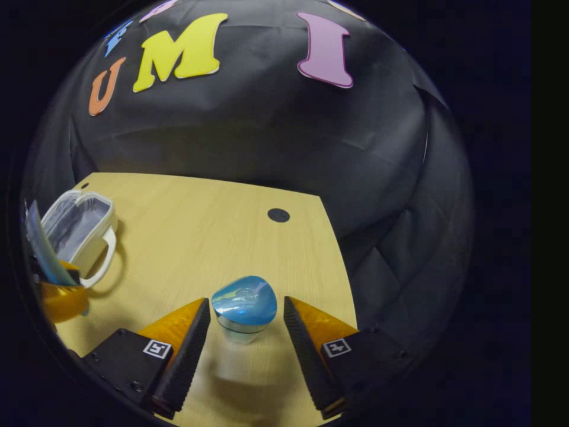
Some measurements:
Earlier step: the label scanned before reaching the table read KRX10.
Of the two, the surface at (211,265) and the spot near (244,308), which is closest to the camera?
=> I'd say the spot near (244,308).
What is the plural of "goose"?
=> The plural of "goose" is "geese".
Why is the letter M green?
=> The letter M is actually yellow, not green.
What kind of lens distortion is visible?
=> Strong fisheye, with dark corners
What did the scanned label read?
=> The scanned label read KRX10.
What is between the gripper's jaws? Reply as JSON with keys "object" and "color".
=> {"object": "shiny rounded item", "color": "blue"}
